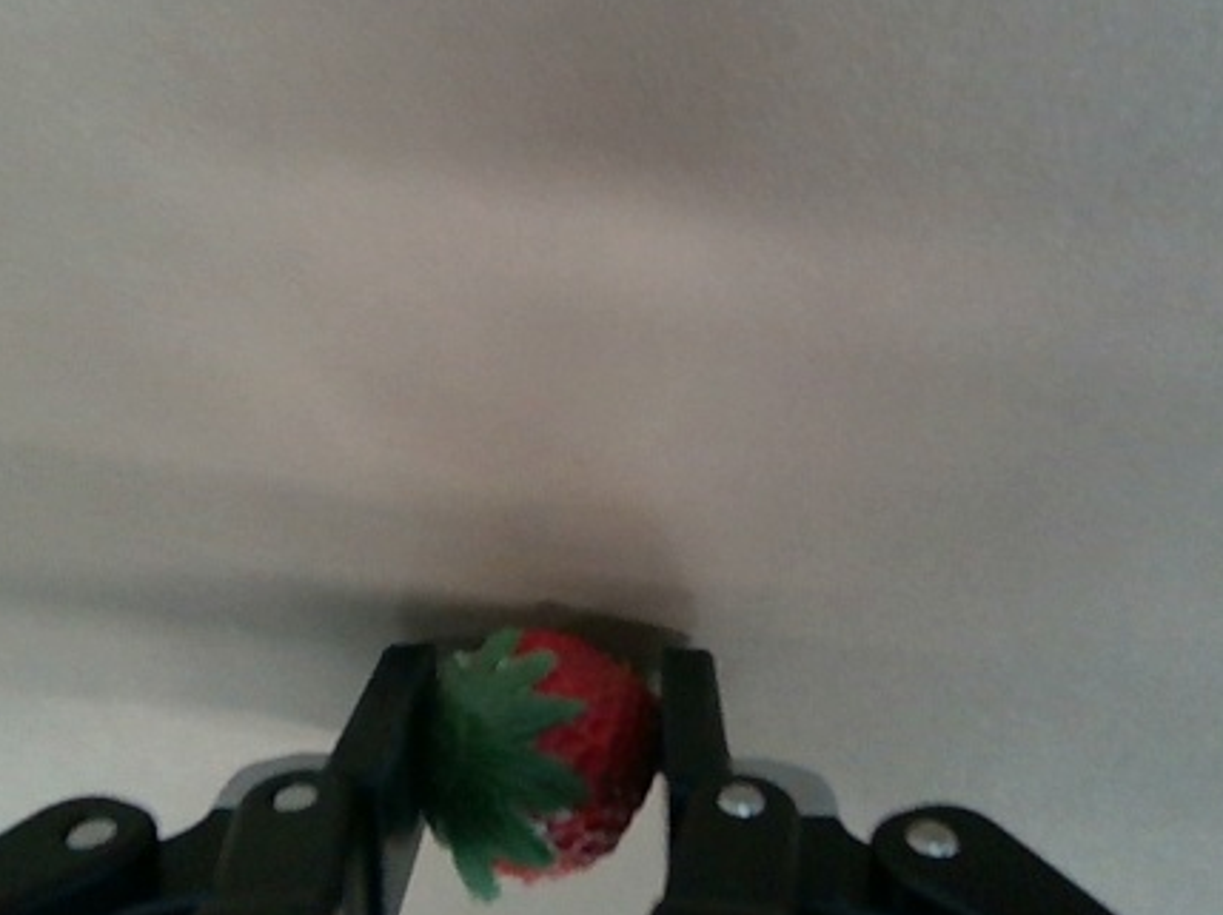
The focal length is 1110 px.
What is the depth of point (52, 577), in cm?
15.1
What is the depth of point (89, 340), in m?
0.14
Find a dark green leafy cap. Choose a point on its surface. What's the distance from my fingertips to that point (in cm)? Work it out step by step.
Where the fingertips would meet: pixel (553, 713), depth: about 16.4 cm
Dark green leafy cap: pixel (480, 753), depth: about 13.8 cm
Ahead = object depth - fingertip depth = 13.8 - 16.4 = -2.6 cm
Right of the fingertips: about -0.7 cm
Down from the fingertips: about -0.4 cm
Distance = sqrt(ahead^2 + right^2 + down^2) = sqrt((-2.6)^2 + (-0.7)^2 + (-0.4)^2) = 2.7 cm
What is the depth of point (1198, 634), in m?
0.16
